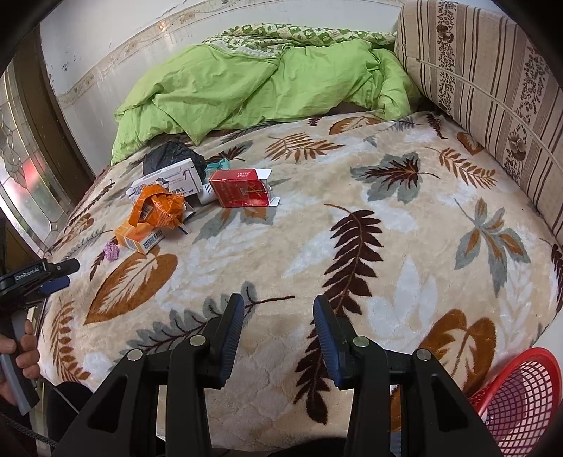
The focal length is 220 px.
the crumpled orange wrapper located at (158, 207) z-depth:
22.5 centimetres
estimated 3D distance, the small purple paper ball located at (112, 251) to the white box located at (172, 179):
15.5 centimetres
the orange carton located at (140, 237) to the black bag located at (172, 156) dist:
13.3 centimetres
depth to the green duvet located at (253, 81):
47.7 centimetres
distance from camera to the white box located at (172, 179):
27.5 centimetres
the orange carton located at (140, 237) camera range:
26.2 centimetres
